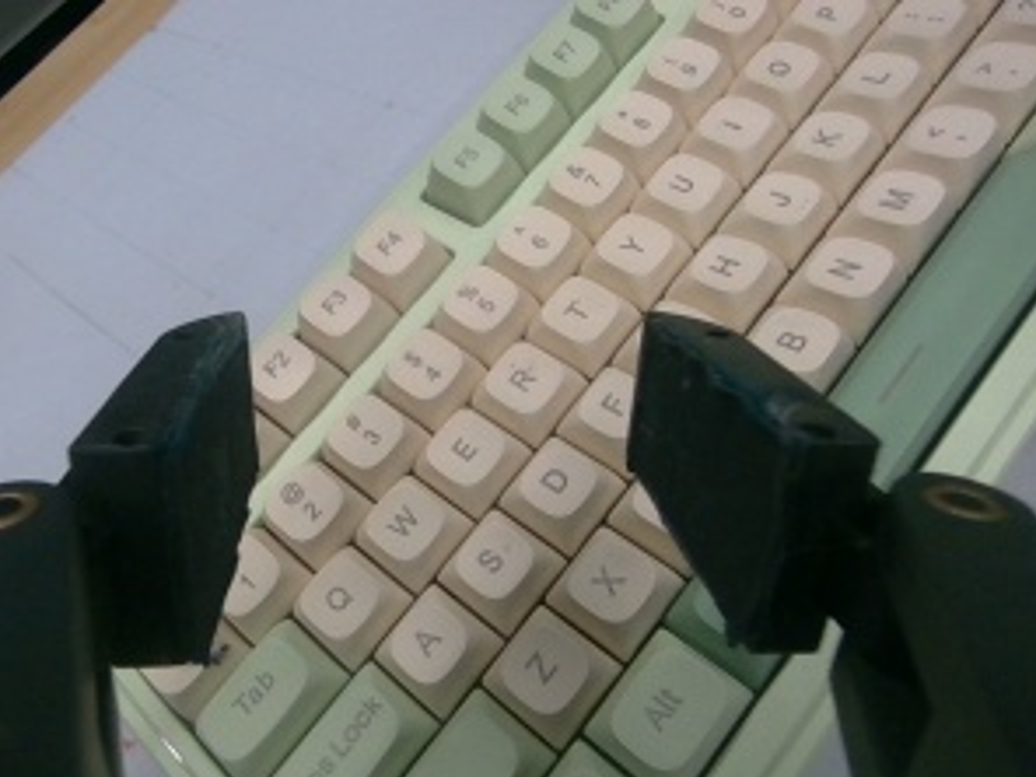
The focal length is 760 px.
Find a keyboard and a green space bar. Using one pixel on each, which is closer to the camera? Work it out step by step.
Keyboard: pixel (820, 173), depth ≈ 15.8 cm
Green space bar: pixel (985, 271), depth ≈ 13.7 cm
Depths: 13.7 < 15.8
Closer: green space bar
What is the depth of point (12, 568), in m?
0.066
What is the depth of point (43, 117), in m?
0.362
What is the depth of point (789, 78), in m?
0.168
